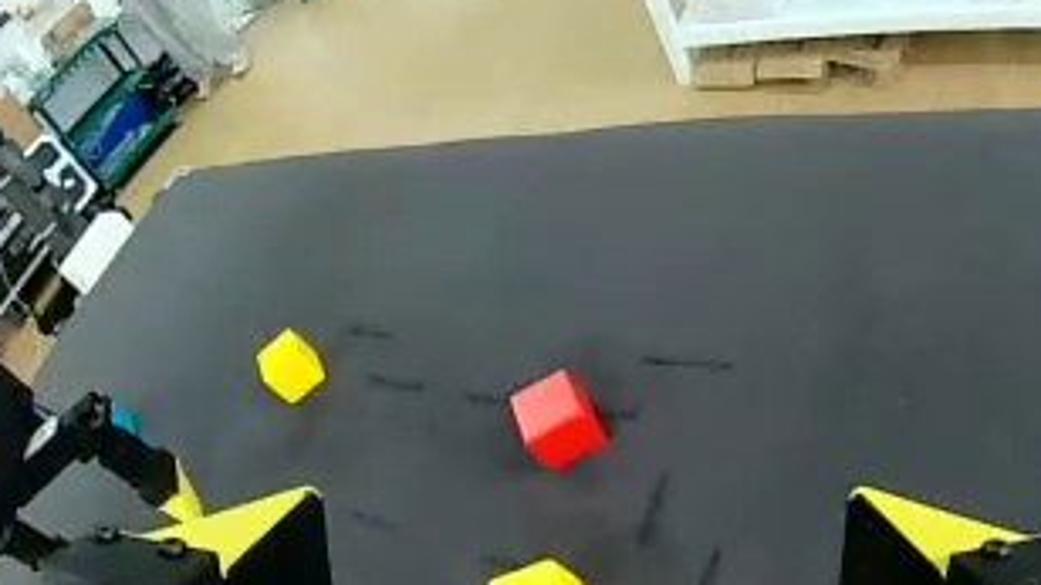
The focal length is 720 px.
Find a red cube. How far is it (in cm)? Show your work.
Position in the image: (555, 410)
Edge pixels: (537, 381), (577, 459)
Size in the image = sqrt((577 - 537)^2 + (459 - 381)^2) = 88 px
Physical size ≈ 4.1 cm
Distance from the camera = focal length * physical size / size in the image = 720 * 4.1 / 88 = 33.5 cm
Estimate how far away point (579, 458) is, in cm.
32.7
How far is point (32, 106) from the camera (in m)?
3.08
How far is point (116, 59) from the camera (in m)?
3.58
